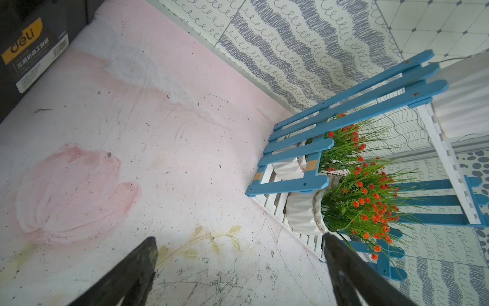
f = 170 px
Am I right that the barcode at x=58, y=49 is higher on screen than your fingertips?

Yes.

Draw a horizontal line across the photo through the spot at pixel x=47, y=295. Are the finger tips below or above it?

In the photo, the finger tips are above the spot at pixel x=47, y=295.

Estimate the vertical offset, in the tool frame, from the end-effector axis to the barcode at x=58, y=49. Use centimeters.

Move 9.6 cm up.

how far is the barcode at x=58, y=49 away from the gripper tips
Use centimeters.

Something like 30.1 cm.

